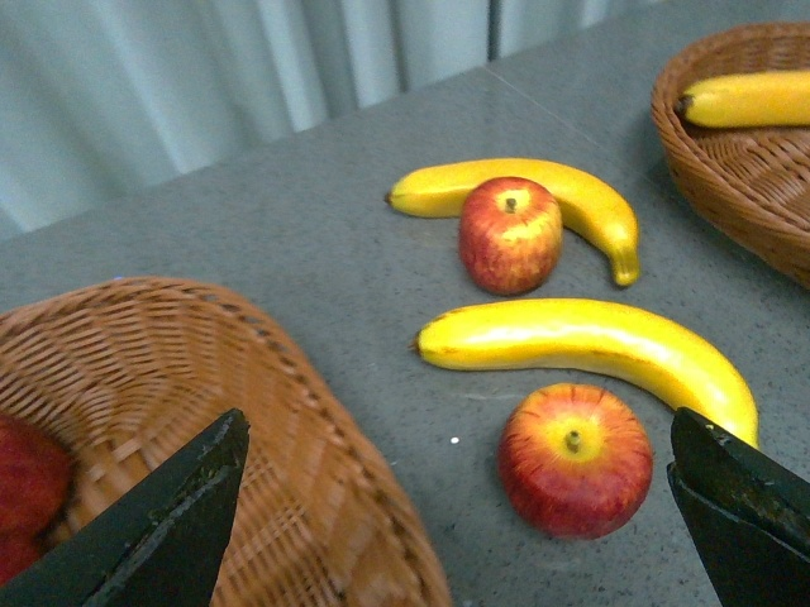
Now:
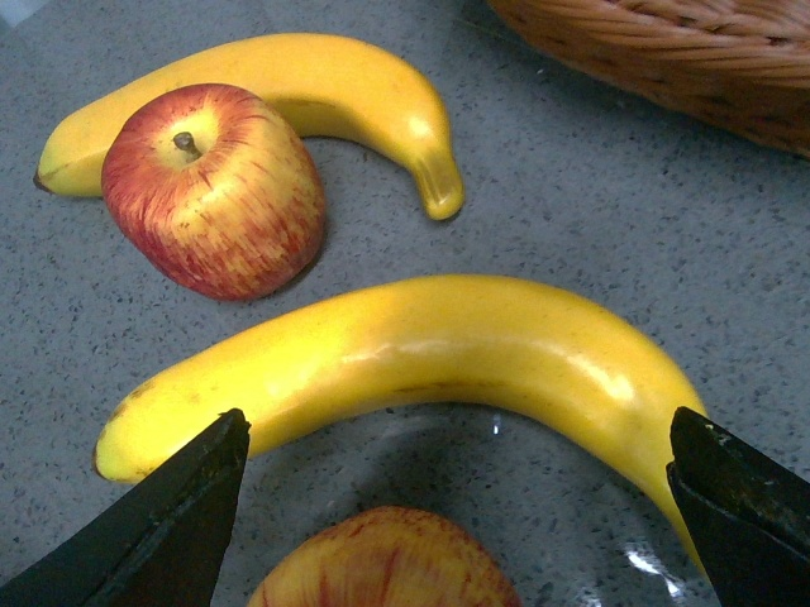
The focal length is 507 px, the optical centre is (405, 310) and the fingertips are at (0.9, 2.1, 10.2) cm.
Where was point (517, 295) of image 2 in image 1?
[668, 324]
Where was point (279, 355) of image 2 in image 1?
[533, 315]
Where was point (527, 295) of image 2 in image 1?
[673, 326]
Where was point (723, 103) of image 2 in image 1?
[806, 270]
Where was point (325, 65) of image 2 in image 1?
[577, 185]
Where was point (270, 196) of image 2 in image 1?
[548, 240]
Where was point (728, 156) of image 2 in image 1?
[804, 303]
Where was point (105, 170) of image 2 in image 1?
[468, 203]
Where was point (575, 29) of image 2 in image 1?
[727, 208]
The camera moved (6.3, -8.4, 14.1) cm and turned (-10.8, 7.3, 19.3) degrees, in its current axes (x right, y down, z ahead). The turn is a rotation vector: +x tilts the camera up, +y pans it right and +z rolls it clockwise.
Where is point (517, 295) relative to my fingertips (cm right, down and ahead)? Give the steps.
Match in image 1: (668, 324)
Lens distortion: small
With the camera's turn undone = (668, 324) rotated by (10.8, -7.3, -19.3) degrees = (572, 156)
Shift in y = 156 − 295 = -139 px
Pixels from centre = 156 − 310 = -154 px
Depth = (focal length × move down − pixels from centre × move ahead) / shift = (507 × (-8.4) − (-154) × 14.1) / (-139) = (-4258.8 − (-2171.4)) / (-139) = -2087.4 / (-139) = 15.0 cm
Right of the camera = (x − centre x) × depth / focal length = (517 − 405) × 15.0 / 507 = 3.3 cm
Down from the camera = (y − centre y) × depth / focal length = (295 − 310) × 15.0 / 507 = -0.4 cm
From the fingertips = (right, down, depth) − fingertips = (3.3, -0.4, 15.0) − (0.9, 2.1, 10.2) = (2.4, -2.5, 4.8) cm
If I closed now, would that point be between the fingertips? no
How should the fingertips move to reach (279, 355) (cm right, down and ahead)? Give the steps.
Match in image 1: (533, 315)
Lens distortion: small
With the camera's turn undone = (533, 315) rotated by (10.8, -7.3, -19.3) degrees = (448, 189)
Shift in x = 448 − 279 = 169 px
Pixels from centre = 448 − 405 = 43 px
Depth = (focal length × move right − pixels from centre × move ahead) / shift = (507 × 6.3 − 43 × 14.1) / 169 = (3194.1 − 606.3) / 169 = 2587.8 / 169 = 15.3 cm
Right of the camera = (x − centre x) × depth / focal length = (279 − 405) × 15.3 / 507 = -3.8 cm
Down from the camera = (y − centre y) × depth / focal length = (355 − 310) × 15.3 / 507 = 1.4 cm
From the fingertips = (right, down, depth) − fingertips = (-3.8, 1.4, 15.3) − (0.9, 2.1, 10.2) = (-4.7, -0.7, 5.1) cm
If I closed now, would that point be between the fingertips? no
